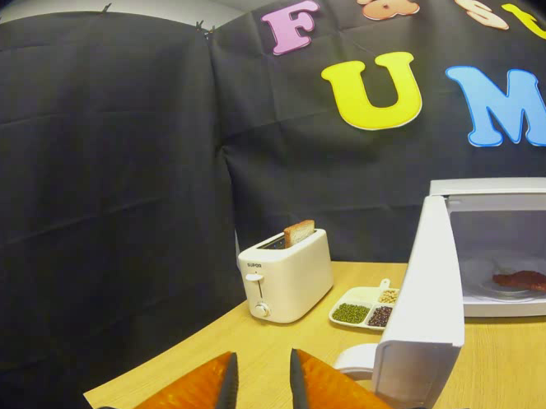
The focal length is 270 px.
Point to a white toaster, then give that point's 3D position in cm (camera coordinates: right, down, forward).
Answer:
(284, 276), at (2.1, 14.4, 45.3)

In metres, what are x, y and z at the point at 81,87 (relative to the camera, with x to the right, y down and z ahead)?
(-0.535, -0.422, 0.559)

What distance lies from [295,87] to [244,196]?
1.618 ft

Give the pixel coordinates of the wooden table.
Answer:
(516,385)

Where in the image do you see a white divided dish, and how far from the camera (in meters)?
[366, 307], 0.470 meters

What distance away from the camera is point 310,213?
89.0 centimetres

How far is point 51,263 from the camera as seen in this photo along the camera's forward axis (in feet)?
1.561

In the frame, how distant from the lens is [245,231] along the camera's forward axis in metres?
1.013

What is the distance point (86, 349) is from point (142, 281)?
0.934 ft

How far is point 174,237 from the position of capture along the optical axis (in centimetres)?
77.3

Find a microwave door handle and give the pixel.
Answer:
(356,360)

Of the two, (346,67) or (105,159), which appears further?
(346,67)

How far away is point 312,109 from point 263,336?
781 millimetres

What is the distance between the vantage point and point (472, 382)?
7.48 inches

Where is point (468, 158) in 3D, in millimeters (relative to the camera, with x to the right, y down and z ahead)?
(551, -180, 615)

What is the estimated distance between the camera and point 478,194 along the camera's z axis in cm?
27.6

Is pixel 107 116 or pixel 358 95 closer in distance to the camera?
pixel 107 116

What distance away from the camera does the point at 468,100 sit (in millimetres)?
575

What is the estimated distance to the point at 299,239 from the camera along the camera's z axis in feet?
1.738

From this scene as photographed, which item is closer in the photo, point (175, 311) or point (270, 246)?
point (270, 246)

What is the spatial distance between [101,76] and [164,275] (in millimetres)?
739
